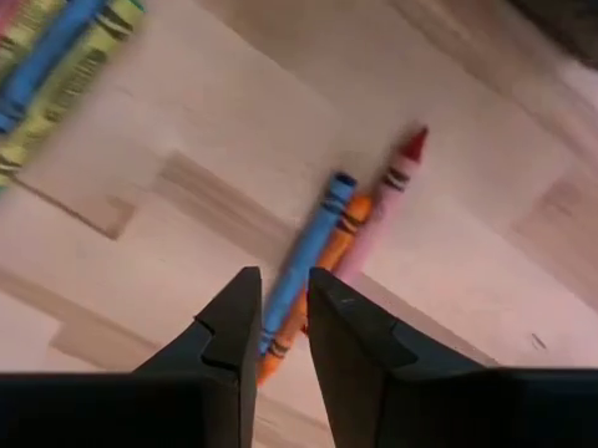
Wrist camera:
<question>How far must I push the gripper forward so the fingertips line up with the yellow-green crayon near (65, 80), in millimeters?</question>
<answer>41 millimeters</answer>
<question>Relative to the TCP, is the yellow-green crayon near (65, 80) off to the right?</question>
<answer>no</answer>
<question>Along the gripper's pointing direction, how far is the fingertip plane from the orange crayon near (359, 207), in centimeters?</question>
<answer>4.5 centimeters</answer>
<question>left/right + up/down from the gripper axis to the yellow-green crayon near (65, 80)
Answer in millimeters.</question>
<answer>71 millimeters left; 53 millimeters up</answer>
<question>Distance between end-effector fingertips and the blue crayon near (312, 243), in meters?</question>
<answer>0.047 meters</answer>
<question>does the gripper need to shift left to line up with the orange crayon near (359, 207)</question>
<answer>no</answer>
